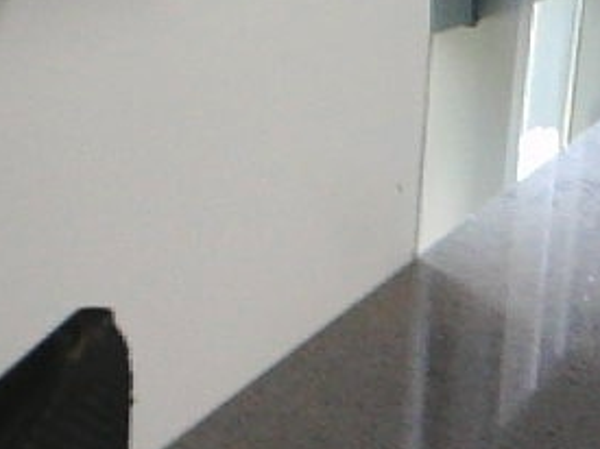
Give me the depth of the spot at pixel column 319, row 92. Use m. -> Around 0.641 m.
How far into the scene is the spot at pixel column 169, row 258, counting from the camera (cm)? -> Around 55.4 cm.
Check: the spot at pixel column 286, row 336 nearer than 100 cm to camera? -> Yes.
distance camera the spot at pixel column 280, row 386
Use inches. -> Around 25.3 in.
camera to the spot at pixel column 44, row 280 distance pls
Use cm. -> Around 48.0 cm.
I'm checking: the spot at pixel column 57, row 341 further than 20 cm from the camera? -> No.
